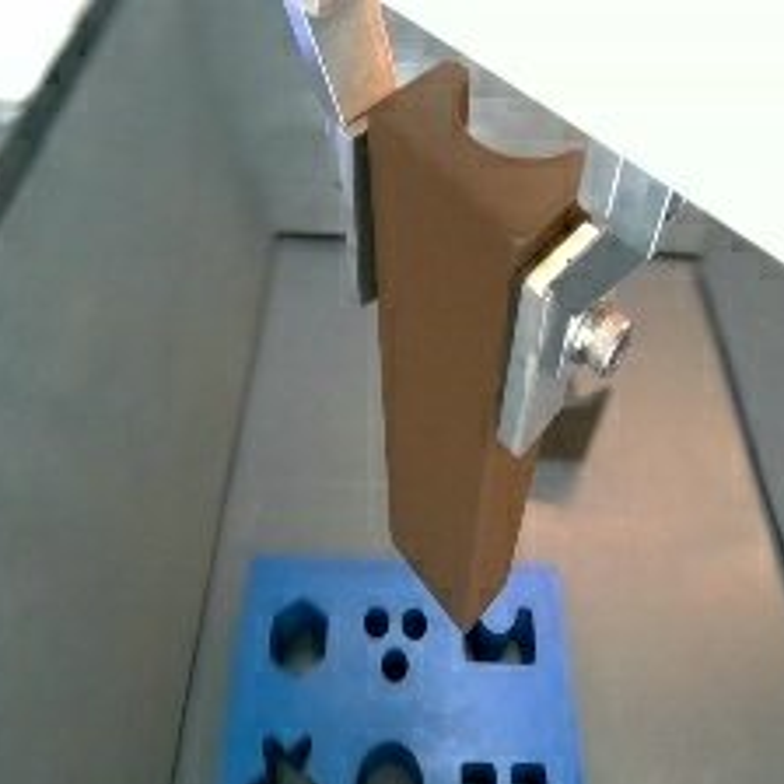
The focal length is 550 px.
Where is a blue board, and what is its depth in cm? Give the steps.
Position in the image: (348, 670)
Edges: (229, 726), (575, 726)
Apparent size = 575 − 229 = 346 px
Actual size ≈ 22.6 cm
Depth = focal length × actual size ÷ apparent size = 550 × 22.6 ÷ 346 = 35.9 cm
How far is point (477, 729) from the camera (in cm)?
35.7
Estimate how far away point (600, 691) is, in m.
0.420
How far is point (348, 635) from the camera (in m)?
0.381
